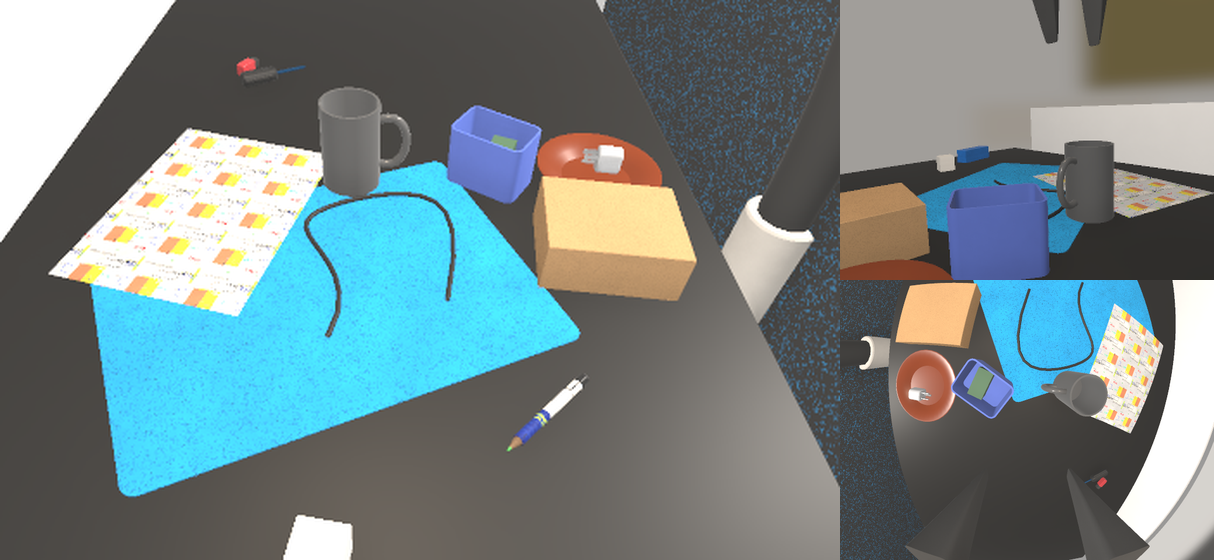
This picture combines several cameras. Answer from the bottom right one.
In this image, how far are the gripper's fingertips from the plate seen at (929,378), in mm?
The plate seen at (929,378) is 307 millimetres away.
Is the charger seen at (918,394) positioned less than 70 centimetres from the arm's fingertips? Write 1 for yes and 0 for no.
1
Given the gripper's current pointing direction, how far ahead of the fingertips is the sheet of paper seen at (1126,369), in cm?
That'd be 25.2 centimetres.
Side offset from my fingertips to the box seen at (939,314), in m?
Approximately 0.159 metres left.
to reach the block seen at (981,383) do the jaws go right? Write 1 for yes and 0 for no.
0
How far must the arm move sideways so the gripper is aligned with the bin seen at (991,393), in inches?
About 2.9 inches left.
